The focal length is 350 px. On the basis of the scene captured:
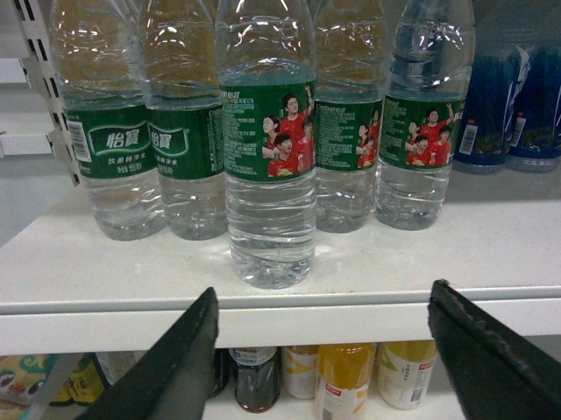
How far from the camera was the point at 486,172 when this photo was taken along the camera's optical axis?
0.440m

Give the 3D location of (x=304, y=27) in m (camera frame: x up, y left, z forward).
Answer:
(0.103, -0.010, 0.189)

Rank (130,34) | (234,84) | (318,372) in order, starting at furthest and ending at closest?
(318,372), (130,34), (234,84)

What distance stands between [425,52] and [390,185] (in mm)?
109

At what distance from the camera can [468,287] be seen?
25.3 cm

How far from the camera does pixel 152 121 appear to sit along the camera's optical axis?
0.264 meters

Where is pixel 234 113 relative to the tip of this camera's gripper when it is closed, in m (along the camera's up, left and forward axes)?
(0.080, 0.038, 0.091)

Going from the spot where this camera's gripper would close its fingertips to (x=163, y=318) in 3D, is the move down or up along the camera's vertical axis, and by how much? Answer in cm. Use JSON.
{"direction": "down", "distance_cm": 4.7}

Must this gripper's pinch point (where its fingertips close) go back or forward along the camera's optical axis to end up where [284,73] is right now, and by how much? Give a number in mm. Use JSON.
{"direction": "forward", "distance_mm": 81}

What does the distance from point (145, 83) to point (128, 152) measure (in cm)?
5.6

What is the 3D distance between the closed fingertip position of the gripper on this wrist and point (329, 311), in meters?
0.148

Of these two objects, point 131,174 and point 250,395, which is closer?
point 131,174

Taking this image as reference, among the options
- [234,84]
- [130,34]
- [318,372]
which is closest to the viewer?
[234,84]

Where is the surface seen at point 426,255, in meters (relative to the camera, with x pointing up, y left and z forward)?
(-0.031, -0.115, 0.289)

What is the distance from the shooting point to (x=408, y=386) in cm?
44.0

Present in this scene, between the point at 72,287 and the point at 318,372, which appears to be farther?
the point at 318,372

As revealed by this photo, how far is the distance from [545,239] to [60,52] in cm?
41.3

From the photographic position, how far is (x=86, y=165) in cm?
27.7

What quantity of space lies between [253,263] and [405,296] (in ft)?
0.361

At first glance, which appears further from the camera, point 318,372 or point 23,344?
point 318,372

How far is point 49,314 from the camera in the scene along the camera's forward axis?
0.238 meters

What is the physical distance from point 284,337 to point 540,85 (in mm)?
410

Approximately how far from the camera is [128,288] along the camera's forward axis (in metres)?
0.256

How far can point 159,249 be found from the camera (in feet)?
0.986

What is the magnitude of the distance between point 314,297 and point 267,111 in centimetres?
13.1

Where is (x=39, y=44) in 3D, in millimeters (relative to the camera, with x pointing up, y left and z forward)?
(237, 337, 475)

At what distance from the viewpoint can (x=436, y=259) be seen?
0.933ft
